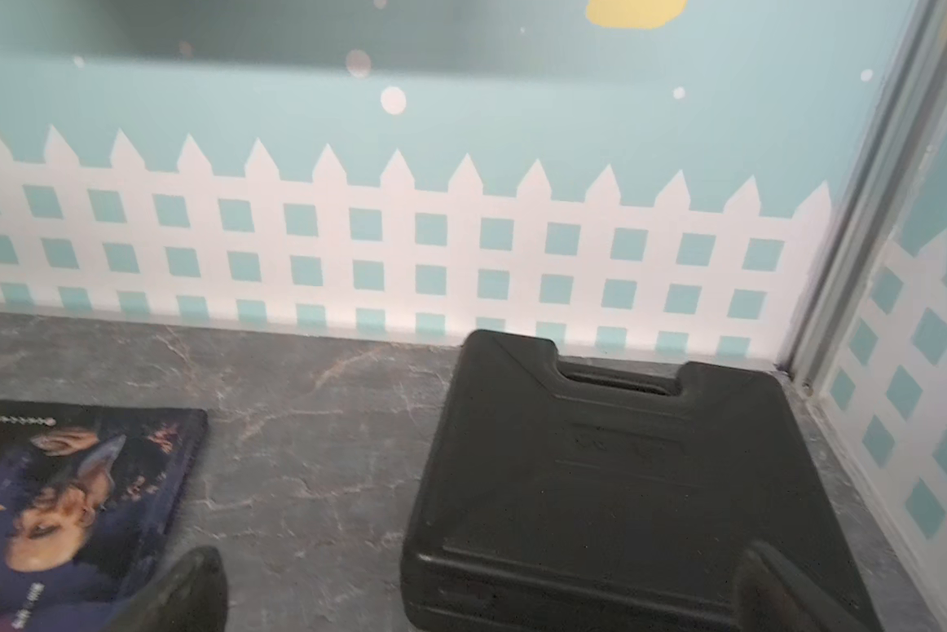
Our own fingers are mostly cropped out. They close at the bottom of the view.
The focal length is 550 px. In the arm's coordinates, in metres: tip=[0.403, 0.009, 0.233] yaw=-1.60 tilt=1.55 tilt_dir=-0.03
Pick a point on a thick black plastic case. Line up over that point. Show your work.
Thick black plastic case: at (601, 484)
Spot straight below the gripper: below the picture
Offset right in the picture ≈ 0.071 m
Offset up in the picture ≈ 0.163 m
Picture right, in the arm's axes = (cos(yaw), sin(yaw)) = (cos(-1.60), sin(-1.60)) = (-0.029, -1.000)
Picture up, in the arm's axes = (-sin(yaw), cos(yaw)) = (1.000, -0.029)
Move = offset right · picture right + offset up · picture up = 0.071 · (-0.029, -1.000) + 0.163 · (1.000, -0.029) = (0.161, -0.076) m
New position = tip + move = (0.403, 0.009) + (0.161, -0.076) = (0.564, -0.067) m
Distance to move = √(0.161² + (-0.076)²) = 0.178 m
Lined up already (within 0.02 m)? 0.178 ≥ 0.02, so no
